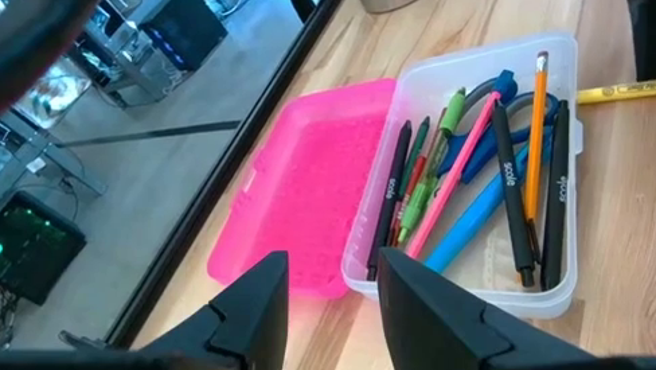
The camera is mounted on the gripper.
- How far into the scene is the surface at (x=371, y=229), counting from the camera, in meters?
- 0.315 m
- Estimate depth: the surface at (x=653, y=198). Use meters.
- 0.258 m
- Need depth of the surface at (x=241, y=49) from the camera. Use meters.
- 3.192 m
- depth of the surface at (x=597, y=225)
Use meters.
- 0.263 m
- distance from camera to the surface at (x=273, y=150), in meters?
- 0.443 m
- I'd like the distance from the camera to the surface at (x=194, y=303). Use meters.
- 0.397 m
